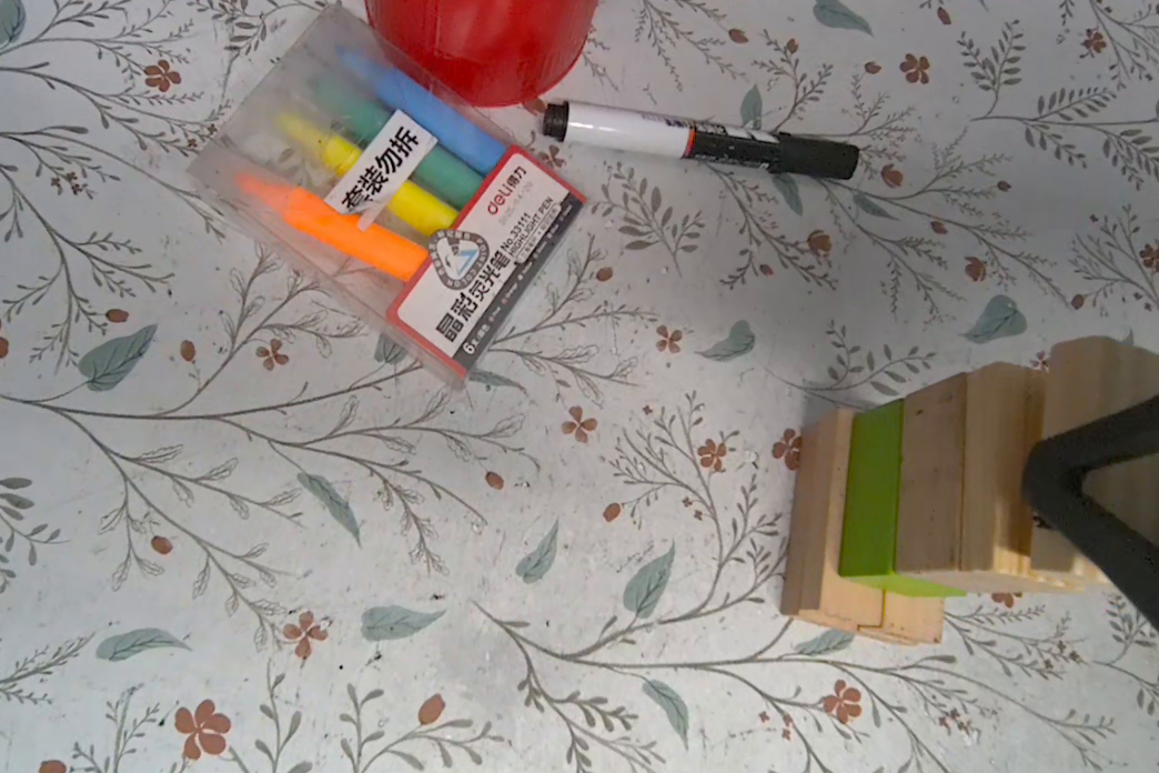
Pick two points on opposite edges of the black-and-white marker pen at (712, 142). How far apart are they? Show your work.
Physical size ≈ 14.6 cm
Opposite edges: (542, 118), (857, 163)
Apparent size = sqrt((857 - 542)^2 + (163 - 118)^2) = 318 px
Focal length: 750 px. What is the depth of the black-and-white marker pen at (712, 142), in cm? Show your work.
Distance = focal length * physical size / apparent size = 750 * 14.6 / 318 = 34.4 cm
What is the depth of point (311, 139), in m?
0.307
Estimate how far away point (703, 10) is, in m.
0.370
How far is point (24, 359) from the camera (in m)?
0.294
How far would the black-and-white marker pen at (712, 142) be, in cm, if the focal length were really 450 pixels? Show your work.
Distance = focal length * physical size / apparent size = 450 * 14.6 / 318 = 20.7 cm
